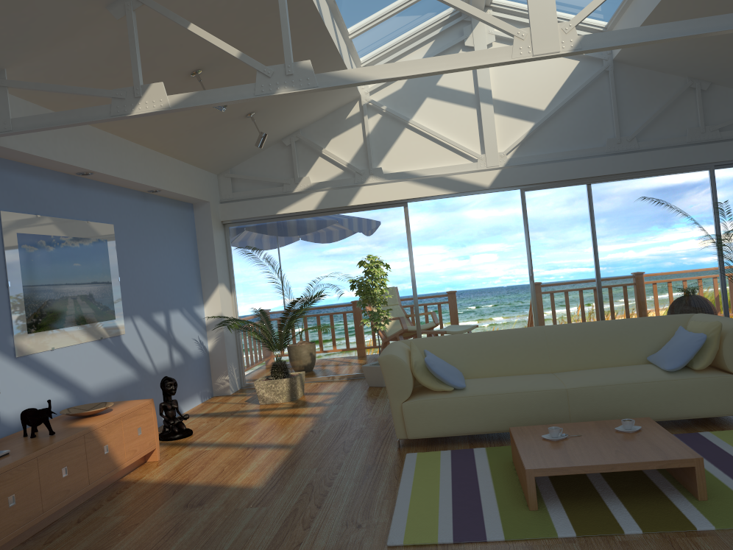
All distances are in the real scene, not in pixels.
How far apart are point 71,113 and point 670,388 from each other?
13.1 ft

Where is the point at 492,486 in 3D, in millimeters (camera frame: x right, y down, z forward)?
(671, 1124, 3470)

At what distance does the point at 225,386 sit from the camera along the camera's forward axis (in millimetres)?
7397

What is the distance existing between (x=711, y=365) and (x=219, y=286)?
500 centimetres

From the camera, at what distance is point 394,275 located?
24.8ft

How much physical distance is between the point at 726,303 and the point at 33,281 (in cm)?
669

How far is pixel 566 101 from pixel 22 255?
5.64m

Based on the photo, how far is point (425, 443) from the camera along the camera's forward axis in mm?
4491

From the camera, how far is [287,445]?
4854 millimetres

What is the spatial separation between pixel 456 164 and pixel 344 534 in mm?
5149

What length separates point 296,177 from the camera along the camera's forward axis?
760cm

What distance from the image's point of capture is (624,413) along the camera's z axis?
4.19m

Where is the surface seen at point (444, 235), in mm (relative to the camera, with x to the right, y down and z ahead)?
(1661, -850, 13970)

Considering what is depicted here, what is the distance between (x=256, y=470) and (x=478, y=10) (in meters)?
3.09

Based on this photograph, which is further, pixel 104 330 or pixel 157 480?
pixel 104 330

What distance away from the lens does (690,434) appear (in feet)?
13.2

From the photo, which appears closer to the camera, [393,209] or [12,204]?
[12,204]

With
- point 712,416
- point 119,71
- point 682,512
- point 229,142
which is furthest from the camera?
point 229,142

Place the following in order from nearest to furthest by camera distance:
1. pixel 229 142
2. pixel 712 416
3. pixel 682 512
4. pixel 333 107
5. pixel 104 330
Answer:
pixel 682 512 → pixel 712 416 → pixel 104 330 → pixel 229 142 → pixel 333 107

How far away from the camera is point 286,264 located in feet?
25.3

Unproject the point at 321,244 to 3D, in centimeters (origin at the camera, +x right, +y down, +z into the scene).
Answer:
(-53, -35, 766)

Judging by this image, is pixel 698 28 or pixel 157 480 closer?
pixel 698 28

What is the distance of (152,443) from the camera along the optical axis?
4.72m
